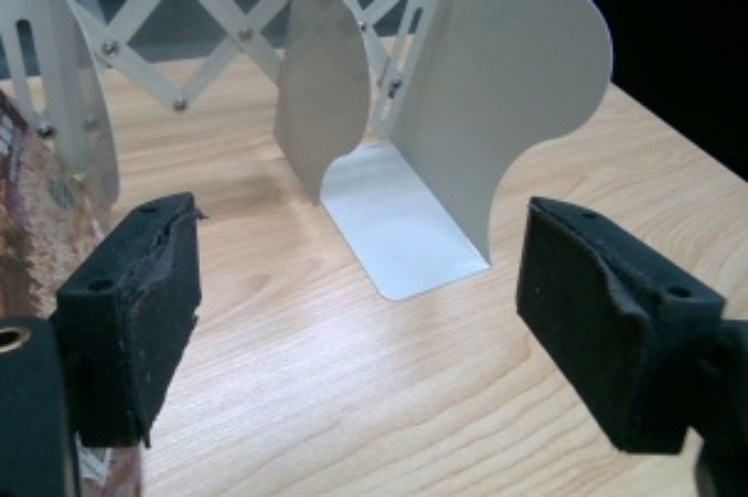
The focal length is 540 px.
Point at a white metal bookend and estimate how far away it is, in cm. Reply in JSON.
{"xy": [498, 84], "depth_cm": 32.0}
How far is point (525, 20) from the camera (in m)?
0.293
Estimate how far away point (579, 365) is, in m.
0.083
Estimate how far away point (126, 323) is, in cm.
6.9
